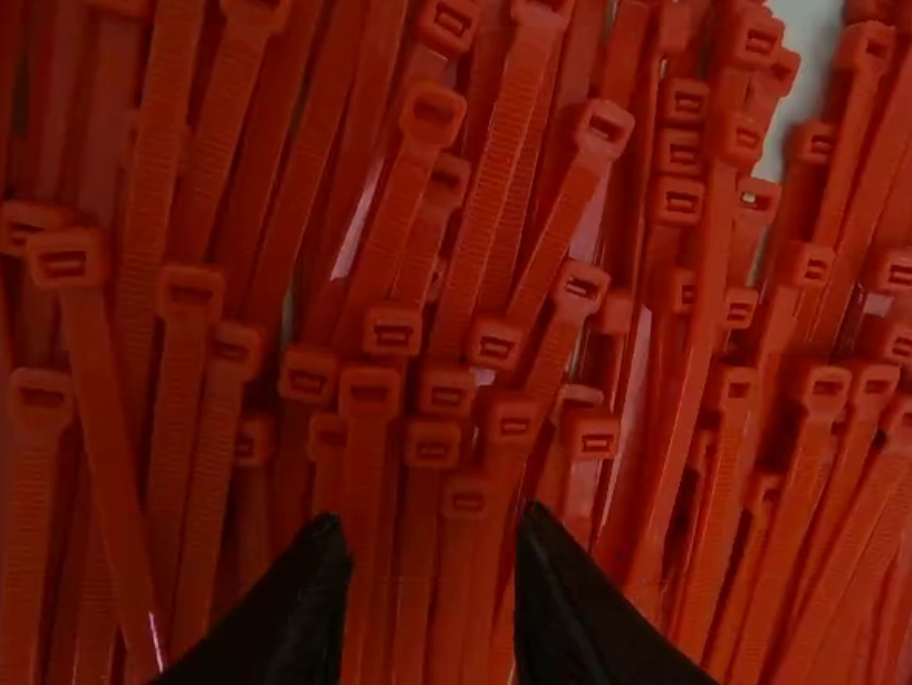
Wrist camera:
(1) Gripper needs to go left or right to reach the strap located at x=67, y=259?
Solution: Left, as far as I can tell.
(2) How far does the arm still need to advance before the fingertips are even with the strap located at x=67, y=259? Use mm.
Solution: The strap located at x=67, y=259: 8 mm.
